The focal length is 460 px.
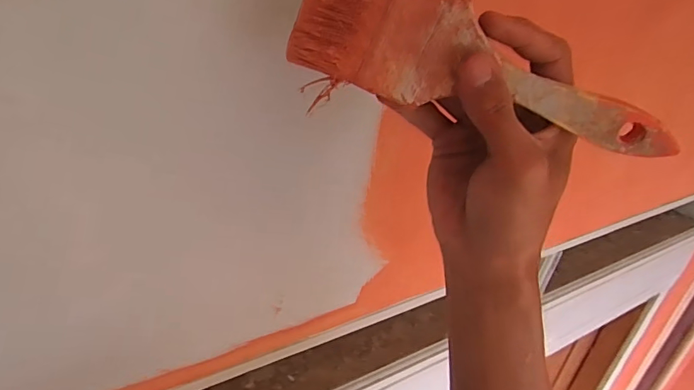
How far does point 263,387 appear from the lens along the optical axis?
550 millimetres

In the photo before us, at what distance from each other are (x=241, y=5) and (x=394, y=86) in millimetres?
107

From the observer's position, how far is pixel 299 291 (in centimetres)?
42.1

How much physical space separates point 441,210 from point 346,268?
0.180 metres

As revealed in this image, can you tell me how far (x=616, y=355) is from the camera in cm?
131.9

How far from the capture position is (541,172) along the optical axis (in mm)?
235

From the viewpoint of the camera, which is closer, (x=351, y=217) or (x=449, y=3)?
(x=449, y=3)

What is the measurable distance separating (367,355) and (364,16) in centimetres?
49.4

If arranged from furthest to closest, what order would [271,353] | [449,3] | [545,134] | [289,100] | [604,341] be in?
[604,341] > [271,353] > [289,100] > [545,134] > [449,3]

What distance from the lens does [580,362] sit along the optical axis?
131.9 centimetres

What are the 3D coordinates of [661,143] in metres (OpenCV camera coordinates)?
(0.156, -0.026, 0.241)

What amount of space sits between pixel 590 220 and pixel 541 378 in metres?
0.495

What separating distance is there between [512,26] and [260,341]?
33.1 centimetres

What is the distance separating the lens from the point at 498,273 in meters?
0.260

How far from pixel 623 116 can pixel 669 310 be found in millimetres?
1383

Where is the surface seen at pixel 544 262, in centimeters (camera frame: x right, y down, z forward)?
(29.8, 10.1, 72.9)

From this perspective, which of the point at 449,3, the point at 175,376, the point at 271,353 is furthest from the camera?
the point at 271,353

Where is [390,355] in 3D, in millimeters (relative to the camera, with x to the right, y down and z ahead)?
(54, 210, 617)

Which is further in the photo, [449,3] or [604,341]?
[604,341]

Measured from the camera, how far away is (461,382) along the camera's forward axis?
32.9cm

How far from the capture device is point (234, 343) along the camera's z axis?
411 millimetres

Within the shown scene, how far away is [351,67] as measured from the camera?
23.9 cm

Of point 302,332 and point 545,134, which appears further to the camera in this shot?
point 302,332
